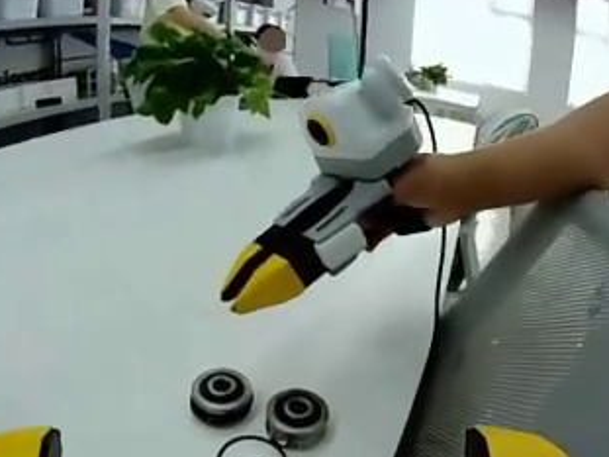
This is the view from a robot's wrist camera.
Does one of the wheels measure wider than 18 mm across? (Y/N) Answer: Y.
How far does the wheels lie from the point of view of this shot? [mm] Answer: I'd estimate 267 mm.
